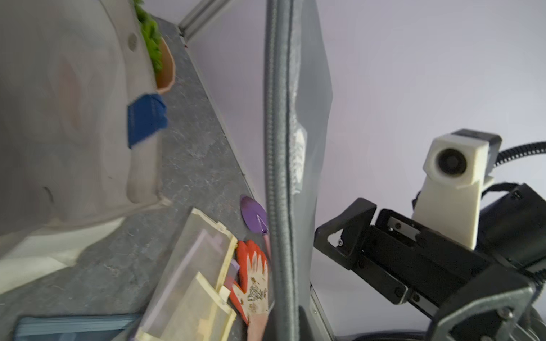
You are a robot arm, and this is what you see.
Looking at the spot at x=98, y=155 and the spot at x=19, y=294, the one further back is the spot at x=19, y=294.
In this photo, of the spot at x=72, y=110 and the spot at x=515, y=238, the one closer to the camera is the spot at x=515, y=238.
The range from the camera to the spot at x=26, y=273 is 10.8 inches.
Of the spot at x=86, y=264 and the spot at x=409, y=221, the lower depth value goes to the spot at x=409, y=221.
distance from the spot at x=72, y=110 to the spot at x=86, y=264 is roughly 7.4 inches
